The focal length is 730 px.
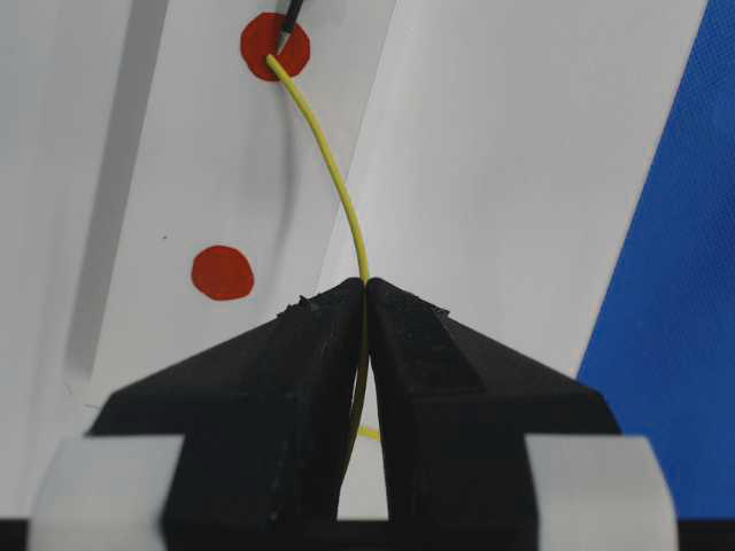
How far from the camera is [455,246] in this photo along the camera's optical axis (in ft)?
0.731

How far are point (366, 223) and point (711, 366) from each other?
0.413 ft

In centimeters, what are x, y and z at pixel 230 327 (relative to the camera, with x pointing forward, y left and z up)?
(20.5, 3.5, -1.6)

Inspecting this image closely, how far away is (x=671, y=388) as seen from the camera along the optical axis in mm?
243

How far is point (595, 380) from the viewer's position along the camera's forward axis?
0.241 metres

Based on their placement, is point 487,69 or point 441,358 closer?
point 441,358

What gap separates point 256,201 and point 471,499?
0.142m

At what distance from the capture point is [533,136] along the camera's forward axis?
216 mm

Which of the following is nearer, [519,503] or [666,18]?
[519,503]

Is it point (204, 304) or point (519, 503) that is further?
point (204, 304)

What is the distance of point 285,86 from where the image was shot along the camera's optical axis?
7.09 inches

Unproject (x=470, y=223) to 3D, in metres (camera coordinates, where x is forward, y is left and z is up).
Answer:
(0.221, -0.035, 0.014)

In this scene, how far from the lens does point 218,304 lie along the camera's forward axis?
0.666 ft

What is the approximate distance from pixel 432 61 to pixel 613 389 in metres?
0.123

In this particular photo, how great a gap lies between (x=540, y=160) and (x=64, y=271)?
146 mm

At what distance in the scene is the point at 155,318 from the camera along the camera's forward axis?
0.667 feet

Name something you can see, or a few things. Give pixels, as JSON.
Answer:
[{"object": "thin yellow solder", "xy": [334, 173]}]

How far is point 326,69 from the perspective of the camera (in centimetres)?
18.6
